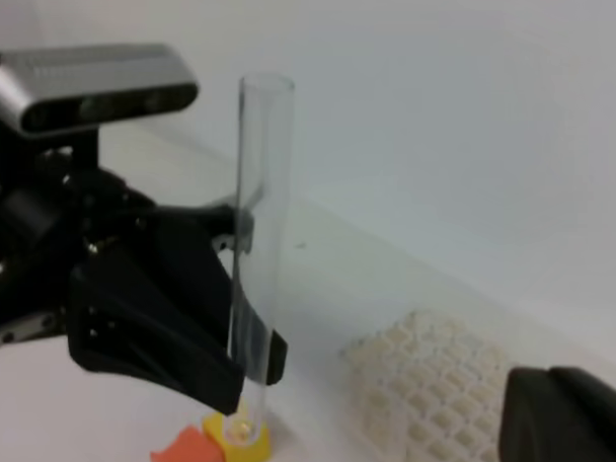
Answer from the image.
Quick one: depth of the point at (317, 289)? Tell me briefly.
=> The camera sees the point at (317, 289) at a depth of 630 millimeters.
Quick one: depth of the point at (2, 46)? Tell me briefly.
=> The camera sees the point at (2, 46) at a depth of 1242 millimeters.
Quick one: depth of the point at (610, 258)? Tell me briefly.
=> The camera sees the point at (610, 258) at a depth of 502 millimeters.
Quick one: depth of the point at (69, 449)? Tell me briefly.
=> The camera sees the point at (69, 449) at a depth of 454 millimeters.
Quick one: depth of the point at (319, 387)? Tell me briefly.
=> The camera sees the point at (319, 387) at a depth of 507 millimeters.
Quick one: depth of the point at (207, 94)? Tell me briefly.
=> The camera sees the point at (207, 94) at a depth of 900 millimeters.
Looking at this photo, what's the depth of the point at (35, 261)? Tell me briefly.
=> The depth of the point at (35, 261) is 231 millimeters.
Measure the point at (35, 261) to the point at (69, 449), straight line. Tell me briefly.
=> The Euclidean distance from the point at (35, 261) to the point at (69, 449) measures 280 millimeters.
